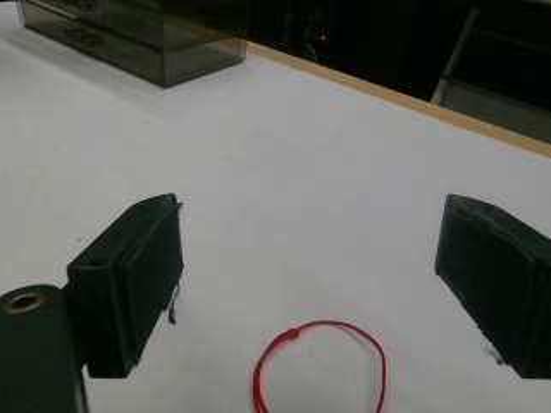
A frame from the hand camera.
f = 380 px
**Question:** Please estimate how far pixel (x=100, y=102) lies from pixel (x=33, y=152).
A) 2 cm
B) 4 cm
C) 9 cm
**Answer:** C

**Question:** Work out how far pixel (x=117, y=358) is from the camera's viewpoint.
A) 7 cm
B) 3 cm
C) 27 cm
D) 14 cm
**Answer:** A

**Question:** Say the depth of pixel (x=33, y=152).
A) 9 cm
B) 6 cm
C) 15 cm
D) 25 cm
**Answer:** D

**Question:** I need to know which is nearer the camera, pixel (x=486, y=33) or pixel (x=74, y=148).
A) pixel (x=486, y=33)
B) pixel (x=74, y=148)
**Answer:** B

